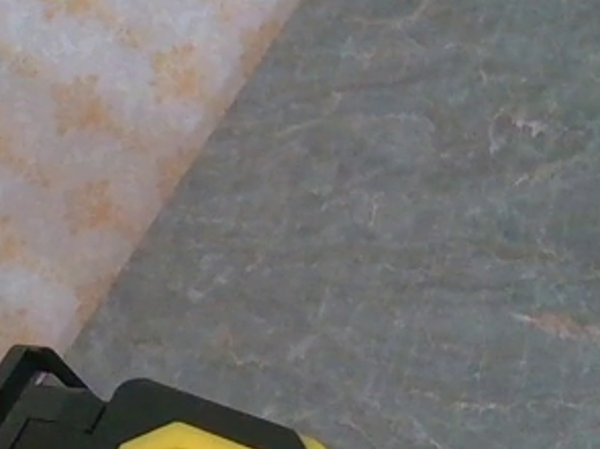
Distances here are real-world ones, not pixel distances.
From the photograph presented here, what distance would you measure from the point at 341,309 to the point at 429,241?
0.068 metres

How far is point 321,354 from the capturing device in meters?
0.498

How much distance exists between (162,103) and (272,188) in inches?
7.11

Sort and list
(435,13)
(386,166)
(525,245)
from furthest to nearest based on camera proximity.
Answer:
1. (435,13)
2. (386,166)
3. (525,245)

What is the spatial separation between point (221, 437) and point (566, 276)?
1.025ft

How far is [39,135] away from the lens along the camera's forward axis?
2.206 ft

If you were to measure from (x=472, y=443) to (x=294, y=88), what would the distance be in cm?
34.2

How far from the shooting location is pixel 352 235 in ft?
1.742

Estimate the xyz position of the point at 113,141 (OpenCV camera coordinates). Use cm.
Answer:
(-16.8, -7.4, 71.3)

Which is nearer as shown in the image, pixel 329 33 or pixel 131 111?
pixel 329 33

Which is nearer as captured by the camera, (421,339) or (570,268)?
(570,268)

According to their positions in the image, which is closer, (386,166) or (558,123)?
(558,123)

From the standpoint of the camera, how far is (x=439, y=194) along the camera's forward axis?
499mm

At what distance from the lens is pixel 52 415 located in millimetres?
150

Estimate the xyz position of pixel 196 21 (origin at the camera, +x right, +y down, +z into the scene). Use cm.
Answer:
(-9.3, -18.0, 72.6)

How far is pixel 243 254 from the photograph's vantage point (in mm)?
593

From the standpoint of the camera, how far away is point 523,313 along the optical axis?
42.4 cm

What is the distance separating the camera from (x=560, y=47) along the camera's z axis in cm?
49.5

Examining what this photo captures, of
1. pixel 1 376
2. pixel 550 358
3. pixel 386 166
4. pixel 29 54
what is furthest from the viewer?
pixel 29 54

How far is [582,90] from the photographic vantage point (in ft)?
1.539

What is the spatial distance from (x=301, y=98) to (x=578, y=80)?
22.5cm

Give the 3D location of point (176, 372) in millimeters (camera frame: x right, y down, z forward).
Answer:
(-92, 110, 580)

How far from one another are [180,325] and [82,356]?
124 millimetres
